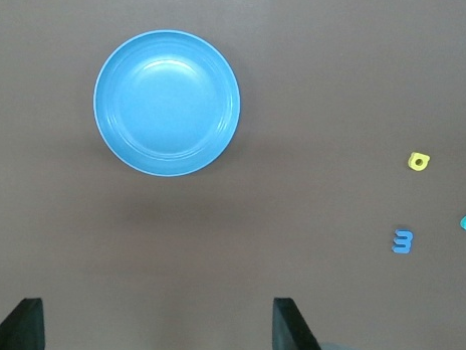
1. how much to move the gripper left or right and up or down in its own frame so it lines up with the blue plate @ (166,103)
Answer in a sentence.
The gripper should go 1.5 centimeters to the left and 10.7 centimeters up.
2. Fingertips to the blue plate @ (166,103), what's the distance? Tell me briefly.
About 40.5 centimeters straight-line.
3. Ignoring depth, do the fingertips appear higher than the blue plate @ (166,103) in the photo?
No.
